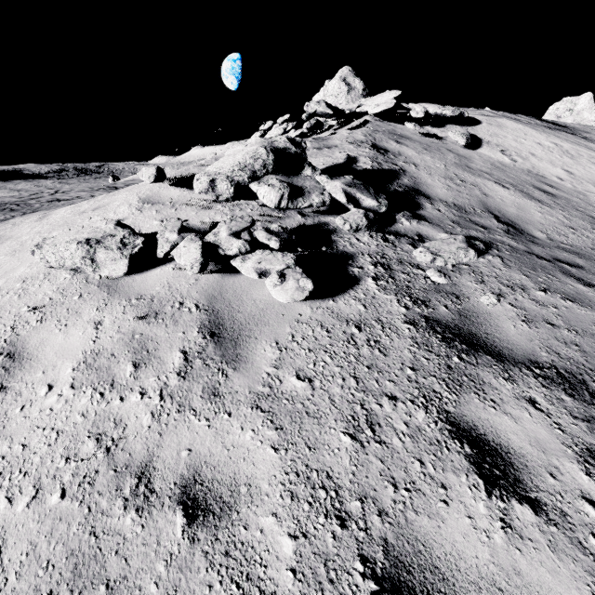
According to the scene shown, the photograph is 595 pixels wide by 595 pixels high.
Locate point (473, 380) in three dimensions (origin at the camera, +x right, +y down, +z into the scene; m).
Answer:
(1.56, 0.74, 2.64)

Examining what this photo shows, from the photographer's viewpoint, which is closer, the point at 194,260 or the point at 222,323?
the point at 222,323

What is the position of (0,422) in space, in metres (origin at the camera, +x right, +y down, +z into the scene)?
(-2.34, 0.98, 2.34)

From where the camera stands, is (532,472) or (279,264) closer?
(532,472)

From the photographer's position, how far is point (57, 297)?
344 centimetres

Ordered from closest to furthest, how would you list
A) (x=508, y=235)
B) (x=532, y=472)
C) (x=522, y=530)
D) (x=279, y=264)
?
1. (x=522, y=530)
2. (x=532, y=472)
3. (x=279, y=264)
4. (x=508, y=235)

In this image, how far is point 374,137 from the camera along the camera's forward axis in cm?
848

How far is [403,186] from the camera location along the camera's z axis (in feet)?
20.8

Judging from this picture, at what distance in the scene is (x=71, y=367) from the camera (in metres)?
2.70

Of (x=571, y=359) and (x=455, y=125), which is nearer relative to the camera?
(x=571, y=359)

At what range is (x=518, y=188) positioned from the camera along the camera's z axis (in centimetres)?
727

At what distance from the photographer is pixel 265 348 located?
282 centimetres

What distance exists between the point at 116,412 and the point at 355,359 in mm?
2045

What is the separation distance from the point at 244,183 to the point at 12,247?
4.64m

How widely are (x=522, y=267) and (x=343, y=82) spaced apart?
52.0 feet

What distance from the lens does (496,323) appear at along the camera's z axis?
3.22m

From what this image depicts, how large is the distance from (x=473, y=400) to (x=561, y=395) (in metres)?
0.81

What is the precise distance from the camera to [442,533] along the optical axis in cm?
179

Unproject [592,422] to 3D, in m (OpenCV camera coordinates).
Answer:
(2.37, 1.00, 2.39)

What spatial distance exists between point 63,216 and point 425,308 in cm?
727

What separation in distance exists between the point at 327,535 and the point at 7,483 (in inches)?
85.0

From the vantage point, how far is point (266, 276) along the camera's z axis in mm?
3312

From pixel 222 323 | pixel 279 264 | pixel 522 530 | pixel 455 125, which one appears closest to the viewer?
pixel 522 530
